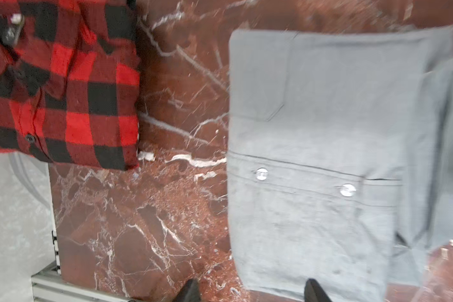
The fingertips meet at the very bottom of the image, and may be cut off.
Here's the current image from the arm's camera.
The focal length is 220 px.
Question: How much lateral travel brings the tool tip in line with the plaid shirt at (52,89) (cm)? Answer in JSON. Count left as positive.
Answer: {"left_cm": 25.4}

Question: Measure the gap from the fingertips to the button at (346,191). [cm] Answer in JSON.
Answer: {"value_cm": 15.9}

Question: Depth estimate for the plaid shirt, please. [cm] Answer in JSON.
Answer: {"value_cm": 27.7}

